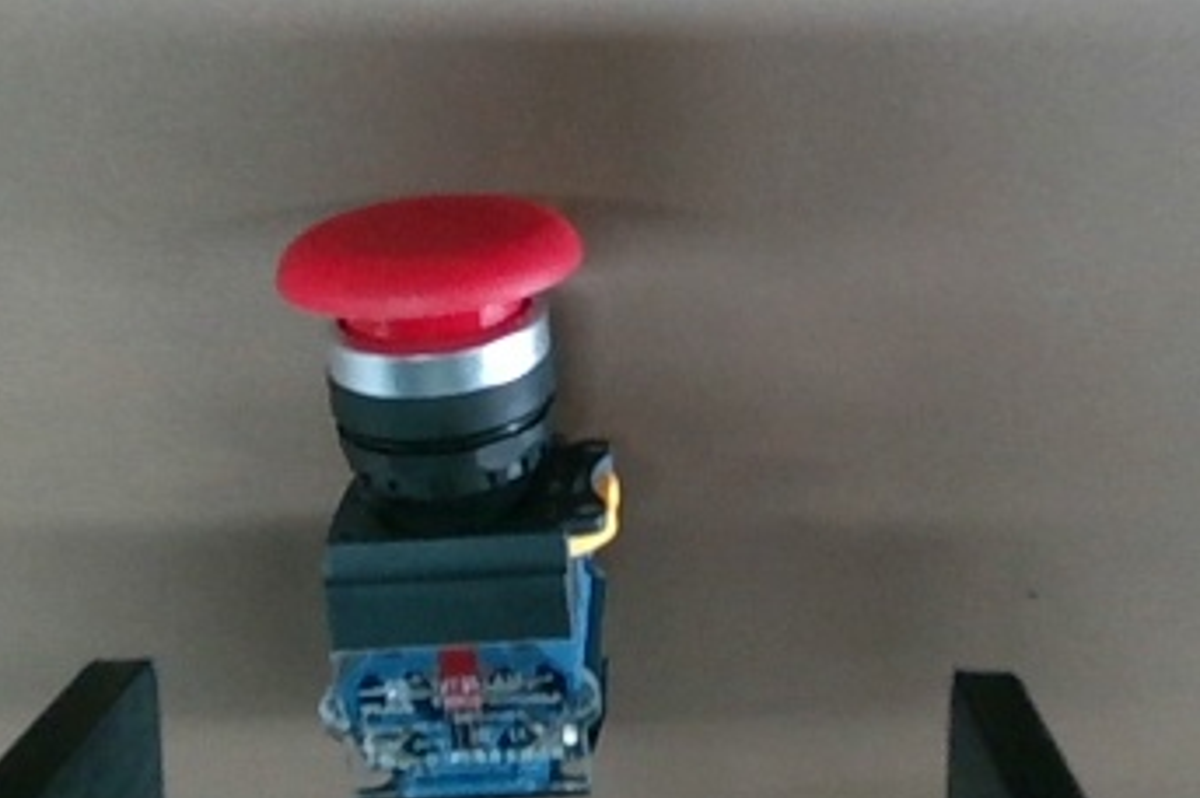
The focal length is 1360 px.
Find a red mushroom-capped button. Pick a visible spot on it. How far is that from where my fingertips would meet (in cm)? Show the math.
Where the fingertips would meet: pixel (567, 705), depth ≈ 16.4 cm
Red mushroom-capped button: pixel (425, 274), depth ≈ 16.6 cm
Ahead = object depth − fingertip depth = 16.6 − 16.4 = 0.2 cm
Right of the fingertips ≈ -1.7 cm
Down from the fingertips ≈ -5.2 cm
Total distance = √(ahead² + right² + down²) = √(0.2² + (-1.7)² + (-5.2)²) = 5.5 cm
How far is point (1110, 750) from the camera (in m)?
0.211
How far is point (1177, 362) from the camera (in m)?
0.198
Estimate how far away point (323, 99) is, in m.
0.189
